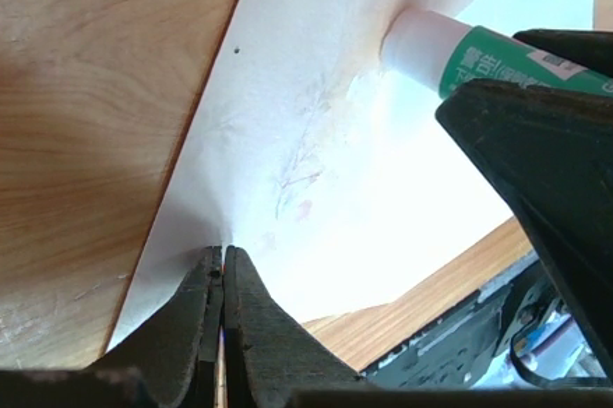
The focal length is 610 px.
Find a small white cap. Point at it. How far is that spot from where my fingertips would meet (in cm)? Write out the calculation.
Where the fingertips would meet: pixel (220, 255), depth: about 14.9 cm
Small white cap: pixel (426, 32), depth: about 14.6 cm
Ahead = object depth - fingertip depth = 14.6 - 14.9 = -0.3 cm
Right of the fingertips: about 5.0 cm
Down from the fingertips: about -5.4 cm
Straight-line distance = sqrt(ahead^2 + right^2 + down^2) = sqrt((-0.3)^2 + 5.0^2 + (-5.4)^2) = 7.4 cm
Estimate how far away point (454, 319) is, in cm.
32.3
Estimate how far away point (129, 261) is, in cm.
13.5
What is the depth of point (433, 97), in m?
0.185
